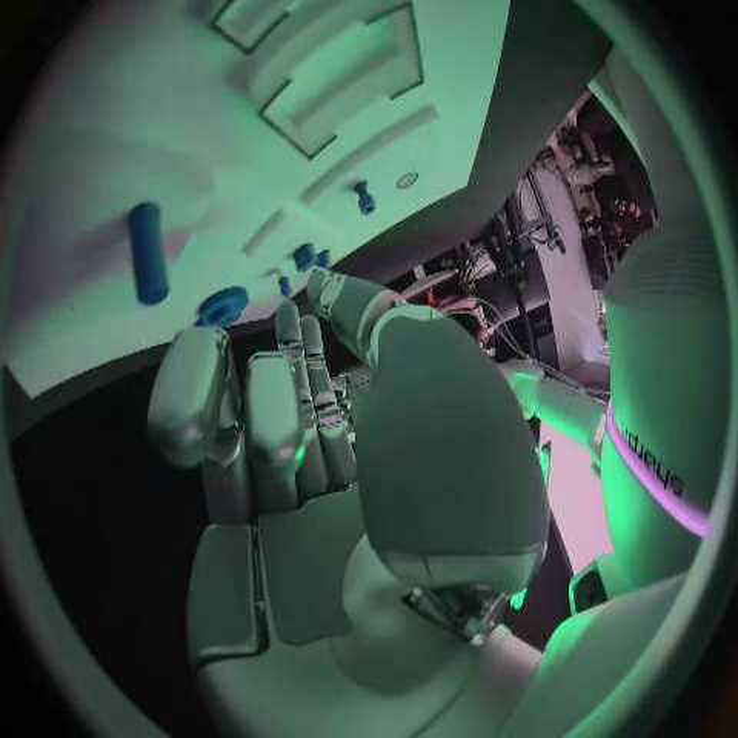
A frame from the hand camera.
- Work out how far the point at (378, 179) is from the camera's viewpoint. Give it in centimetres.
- About 14.7 centimetres.
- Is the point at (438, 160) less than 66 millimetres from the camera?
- No.
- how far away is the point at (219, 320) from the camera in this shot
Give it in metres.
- About 0.204 metres.
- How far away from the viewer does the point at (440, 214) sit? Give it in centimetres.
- About 30.0 centimetres.
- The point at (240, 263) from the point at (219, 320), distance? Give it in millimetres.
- About 73 millimetres.
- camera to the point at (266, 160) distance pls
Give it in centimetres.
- About 8.8 centimetres.
